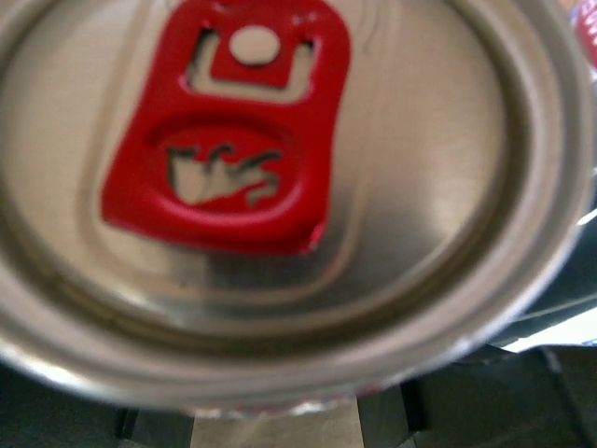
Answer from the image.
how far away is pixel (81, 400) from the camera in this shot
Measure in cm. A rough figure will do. 3
